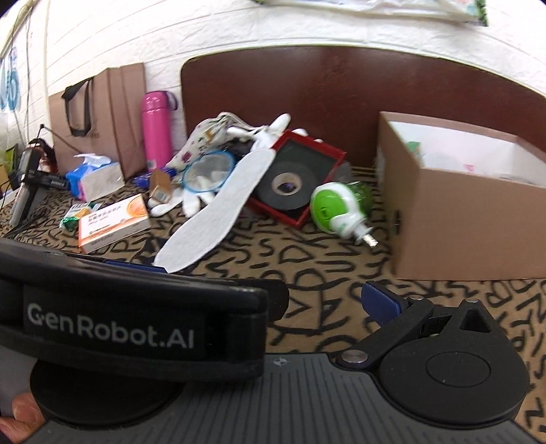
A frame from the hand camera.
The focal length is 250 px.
Give the pixel coordinates of an open brown cardboard box. If something is missing from the image, reply 'missing'.

(x=461, y=222)

Give me the range from the camera to the spot at pixel (x=199, y=214). I need it in m.

Around 0.319 m.

Locate the white insole and estimate the distance from the camera (m). If something is missing from the image, reply 'missing'.

(x=218, y=205), 0.316 m

